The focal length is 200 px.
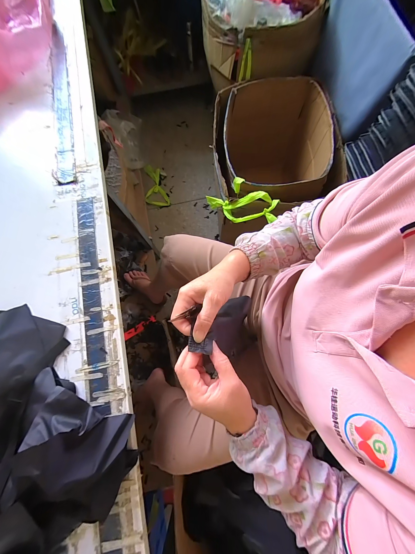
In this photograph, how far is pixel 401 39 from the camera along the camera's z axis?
652 mm

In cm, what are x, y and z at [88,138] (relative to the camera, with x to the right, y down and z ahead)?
(-31.8, -37.1, 53.6)

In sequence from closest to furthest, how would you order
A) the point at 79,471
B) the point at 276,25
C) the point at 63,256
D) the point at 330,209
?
the point at 330,209, the point at 79,471, the point at 63,256, the point at 276,25

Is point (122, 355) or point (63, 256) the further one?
point (63, 256)

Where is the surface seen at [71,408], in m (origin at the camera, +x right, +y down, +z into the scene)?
(-0.257, 0.250, 0.381)

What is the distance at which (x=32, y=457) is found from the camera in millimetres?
299

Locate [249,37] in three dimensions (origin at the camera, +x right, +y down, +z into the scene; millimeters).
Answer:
(160, -918, 769)

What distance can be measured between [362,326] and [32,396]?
1.820 ft

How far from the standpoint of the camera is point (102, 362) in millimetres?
415

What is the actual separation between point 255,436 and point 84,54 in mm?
948

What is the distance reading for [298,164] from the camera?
125.4 centimetres

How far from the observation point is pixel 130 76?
3.925 feet

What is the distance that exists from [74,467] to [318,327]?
17.38 inches

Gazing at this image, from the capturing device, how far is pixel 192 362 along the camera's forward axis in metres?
0.265

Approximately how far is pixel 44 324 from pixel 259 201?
74.4 centimetres

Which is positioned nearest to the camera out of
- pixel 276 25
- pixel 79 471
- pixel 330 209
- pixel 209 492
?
pixel 330 209

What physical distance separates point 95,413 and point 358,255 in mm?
511

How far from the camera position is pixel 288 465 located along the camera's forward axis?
0.253 m

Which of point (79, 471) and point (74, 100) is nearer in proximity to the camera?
point (79, 471)

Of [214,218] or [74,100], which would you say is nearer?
[74,100]

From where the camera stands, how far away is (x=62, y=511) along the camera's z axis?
344 mm

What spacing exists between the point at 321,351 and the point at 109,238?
0.481 metres

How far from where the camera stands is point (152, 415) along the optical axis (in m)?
0.892
